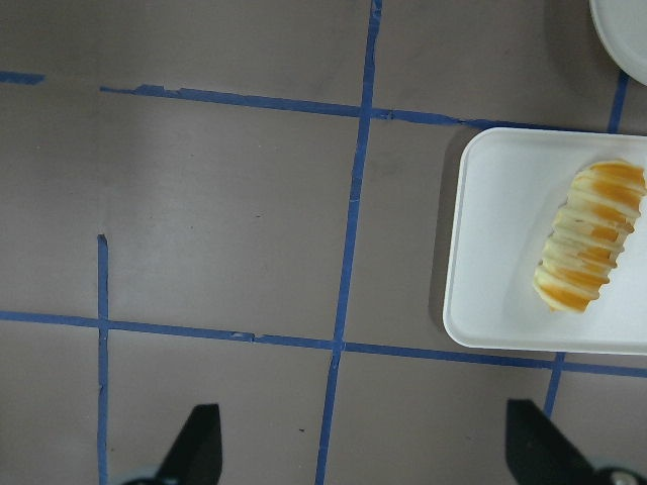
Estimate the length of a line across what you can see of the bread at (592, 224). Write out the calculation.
Real span ≈ 15.2 cm
Edge pixels: (551, 309), (624, 161)
Apparent span = sqrt((624 - 551)^2 + (309 - 161)^2) = 165 px
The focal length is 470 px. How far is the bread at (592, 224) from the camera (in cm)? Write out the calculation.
Depth = focal length * real span / apparent span = 470 * 15.2 / 165 = 43.3 cm
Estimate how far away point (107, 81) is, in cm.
43.2
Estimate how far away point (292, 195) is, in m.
0.458
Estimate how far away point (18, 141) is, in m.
0.443
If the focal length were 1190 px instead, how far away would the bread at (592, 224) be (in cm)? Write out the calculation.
Depth = focal length * real span / apparent span = 1190 * 15.2 / 165 = 109.6 cm
